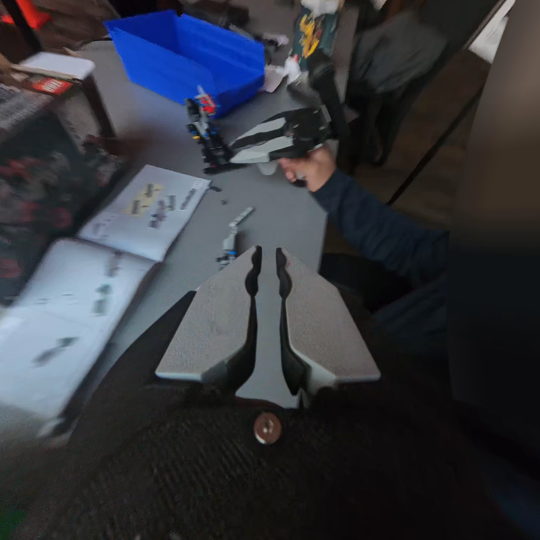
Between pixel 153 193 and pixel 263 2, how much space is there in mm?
1331

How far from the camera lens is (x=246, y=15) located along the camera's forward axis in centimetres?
85.8

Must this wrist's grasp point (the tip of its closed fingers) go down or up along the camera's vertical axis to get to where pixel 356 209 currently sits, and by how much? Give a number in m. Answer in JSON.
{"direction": "up", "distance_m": 0.097}

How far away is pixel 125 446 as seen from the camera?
0.047 m

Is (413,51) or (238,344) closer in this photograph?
(238,344)

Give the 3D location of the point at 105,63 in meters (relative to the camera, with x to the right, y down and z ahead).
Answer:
(-0.435, -0.545, 0.599)

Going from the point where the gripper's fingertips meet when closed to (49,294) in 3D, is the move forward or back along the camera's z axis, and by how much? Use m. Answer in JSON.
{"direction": "forward", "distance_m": 0.131}

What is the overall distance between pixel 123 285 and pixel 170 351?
26.9 cm

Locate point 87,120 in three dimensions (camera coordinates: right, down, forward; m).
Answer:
(-0.251, -0.205, 0.311)

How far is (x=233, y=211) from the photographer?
408 millimetres

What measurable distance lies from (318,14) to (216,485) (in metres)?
0.964

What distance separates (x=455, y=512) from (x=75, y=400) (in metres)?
0.325

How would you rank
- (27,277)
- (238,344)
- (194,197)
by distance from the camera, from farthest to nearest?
1. (194,197)
2. (27,277)
3. (238,344)

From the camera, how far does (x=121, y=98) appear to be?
0.531 m

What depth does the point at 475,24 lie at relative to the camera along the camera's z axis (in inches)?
30.66

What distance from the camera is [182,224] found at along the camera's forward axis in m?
0.373

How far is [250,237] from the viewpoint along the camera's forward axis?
1.258 ft

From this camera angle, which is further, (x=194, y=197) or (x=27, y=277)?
(x=194, y=197)

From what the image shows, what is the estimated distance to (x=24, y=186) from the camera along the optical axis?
0.254 metres

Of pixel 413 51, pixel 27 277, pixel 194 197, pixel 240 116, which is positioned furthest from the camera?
pixel 413 51

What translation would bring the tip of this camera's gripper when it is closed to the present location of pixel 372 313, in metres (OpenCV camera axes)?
(0.185, 0.093, 0.256)

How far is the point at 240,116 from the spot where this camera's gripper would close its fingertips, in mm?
557

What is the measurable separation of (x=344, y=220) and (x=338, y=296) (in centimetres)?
37.3

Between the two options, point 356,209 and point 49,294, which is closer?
point 49,294

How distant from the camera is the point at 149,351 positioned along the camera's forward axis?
7.0cm

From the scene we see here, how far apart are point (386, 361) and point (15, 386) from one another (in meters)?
0.356

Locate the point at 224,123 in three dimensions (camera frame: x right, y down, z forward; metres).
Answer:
(-0.108, -0.347, 0.538)
